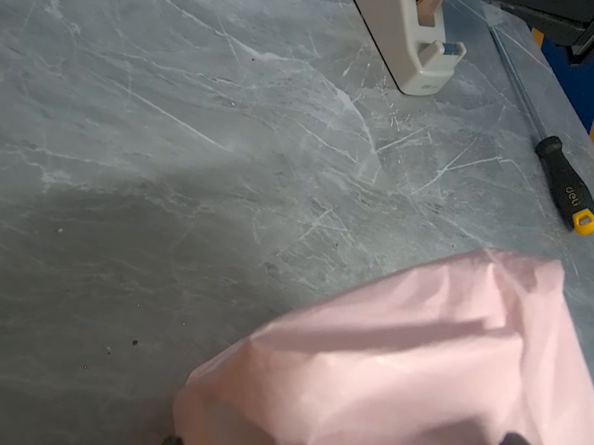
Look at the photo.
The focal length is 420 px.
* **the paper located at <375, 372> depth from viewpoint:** 8.4 cm.
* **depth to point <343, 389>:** 8.2 cm.
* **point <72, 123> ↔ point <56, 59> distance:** 3.4 cm.
